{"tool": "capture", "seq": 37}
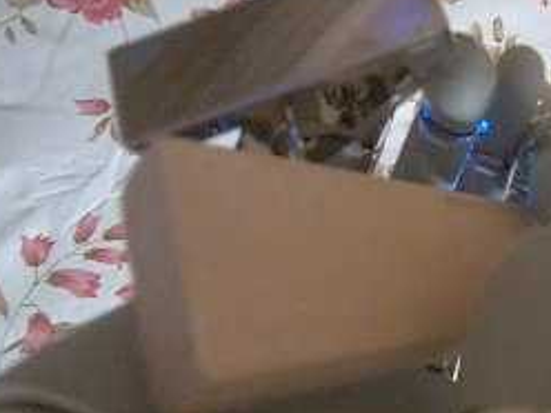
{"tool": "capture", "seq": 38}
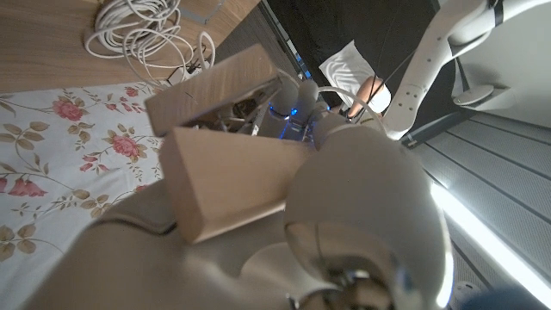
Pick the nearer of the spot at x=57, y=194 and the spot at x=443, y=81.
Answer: spot at x=57, y=194
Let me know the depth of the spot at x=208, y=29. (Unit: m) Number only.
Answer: 0.654
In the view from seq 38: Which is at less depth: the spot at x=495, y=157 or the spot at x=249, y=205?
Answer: spot at x=249, y=205
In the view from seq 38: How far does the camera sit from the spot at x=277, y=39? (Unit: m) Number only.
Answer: 1.845
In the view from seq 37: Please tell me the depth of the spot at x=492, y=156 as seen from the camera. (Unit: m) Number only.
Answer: 0.121
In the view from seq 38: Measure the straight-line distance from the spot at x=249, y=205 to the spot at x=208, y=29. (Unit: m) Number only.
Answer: 0.768
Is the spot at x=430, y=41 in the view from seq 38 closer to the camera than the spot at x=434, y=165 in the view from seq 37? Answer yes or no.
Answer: No.
